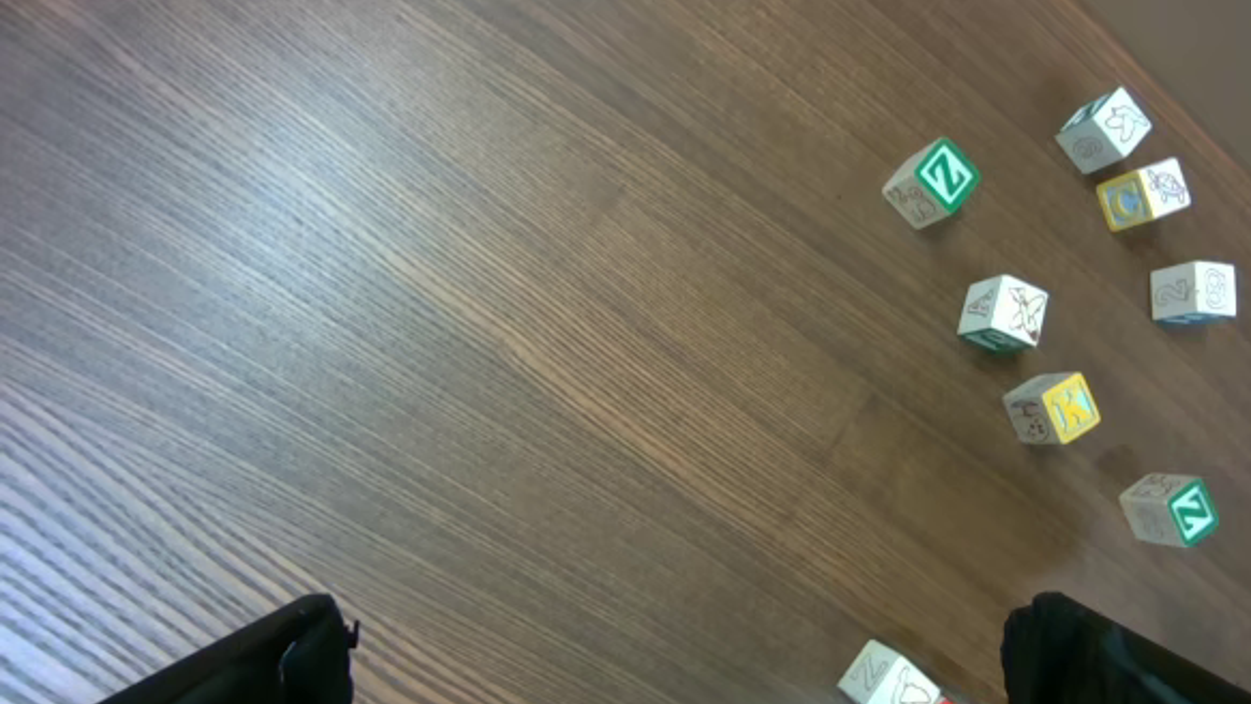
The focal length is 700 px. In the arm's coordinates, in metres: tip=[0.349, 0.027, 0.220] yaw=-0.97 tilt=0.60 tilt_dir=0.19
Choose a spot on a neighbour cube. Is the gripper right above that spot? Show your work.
Neighbour cube: at (1108, 125)
Where the gripper would land: (550, 503)
Gap right in the picture ≈ 0.299 m
Gap up in the picture ≈ 0.206 m
Picture right, in the arm's axes = (cos(yaw), sin(yaw)) = (cos(-0.97), sin(-0.97)) = (0.565, -0.825)
Picture up, in the arm's axes = (-sin(yaw), cos(yaw)) = (0.825, 0.565)
Move = gap right × picture right + gap up × picture up = 0.299 × (0.565, -0.825) + 0.206 × (0.825, 0.565) = (0.339, -0.130) m
Goal = tip + move = (0.349, 0.027) + (0.339, -0.130) = (0.688, -0.103) m
Distance to move = √(0.339² + (-0.130)²) = 0.363 m
Lined up (within 0.02 m)? 0.363 ≥ 0.02, so no
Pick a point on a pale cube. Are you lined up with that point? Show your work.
Pale cube: at (1194, 297)
Where the gripper would land: (550, 503)
Gap right in the picture ≈ 0.357 m
Gap up in the picture ≈ 0.113 m
Picture right, in the arm's axes = (cos(yaw), sin(yaw)) = (cos(-0.97), sin(-0.97)) = (0.565, -0.825)
Picture up, in the arm's axes = (-sin(yaw), cos(yaw)) = (0.825, 0.565)
Move = gap right × picture right + gap up × picture up = 0.357 × (0.565, -0.825) + 0.113 × (0.825, 0.565) = (0.295, -0.231) m
Goal = tip + move = (0.349, 0.027) + (0.295, -0.231) = (0.644, -0.204) m
Distance to move = √(0.295² + (-0.231)²) = 0.375 m
Lined up (within 0.02 m)? 0.375 ≥ 0.02, so no
